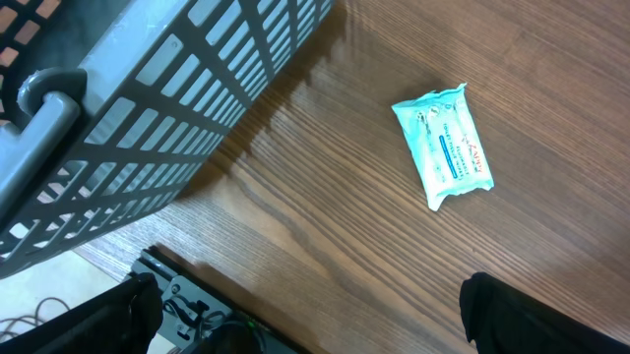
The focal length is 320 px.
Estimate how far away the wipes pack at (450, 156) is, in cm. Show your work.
Actual size ≈ 11.5 cm
Endpoints: (427, 93), (464, 192)
Size in the image = √((464 − 427)² + (192 − 93)²) = 106 px
Distance = focal length × actual size ÷ size in the image = 320 × 11.5 ÷ 106 = 34.7 cm
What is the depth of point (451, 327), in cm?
36.9
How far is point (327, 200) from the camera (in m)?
0.375
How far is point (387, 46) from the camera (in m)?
0.377
